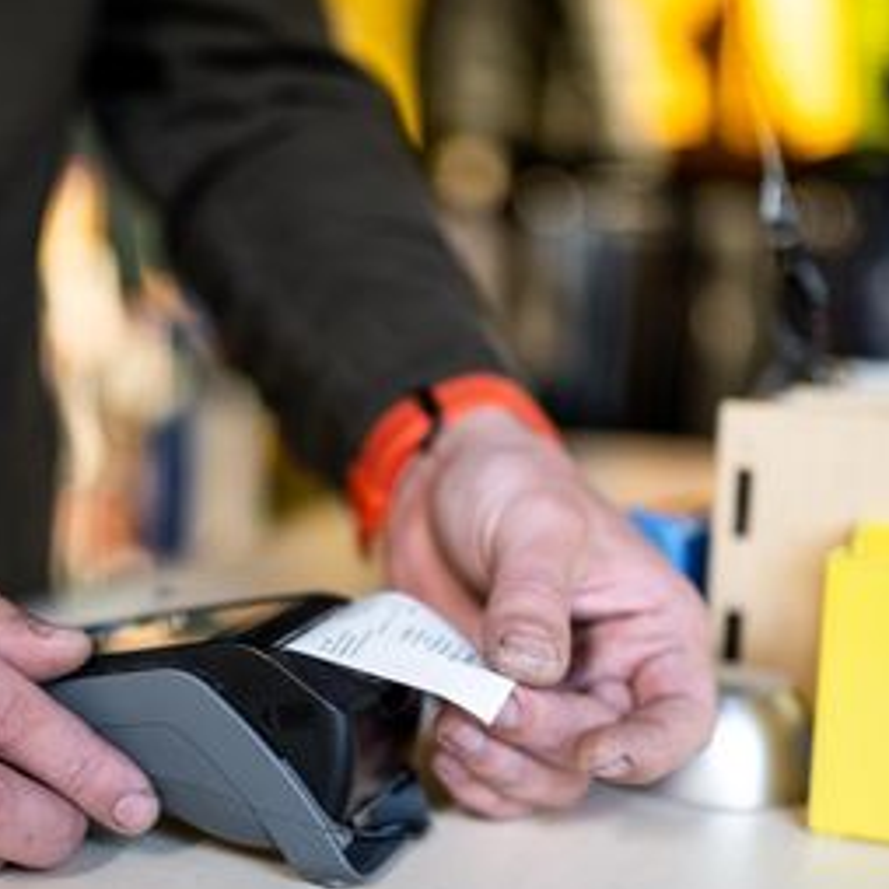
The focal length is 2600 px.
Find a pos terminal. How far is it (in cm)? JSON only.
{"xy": [260, 733], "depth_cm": 70.1}
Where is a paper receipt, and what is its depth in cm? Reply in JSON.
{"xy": [407, 652], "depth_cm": 72.6}
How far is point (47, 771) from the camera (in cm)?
69.4
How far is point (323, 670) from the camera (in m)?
0.710
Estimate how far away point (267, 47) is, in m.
1.018
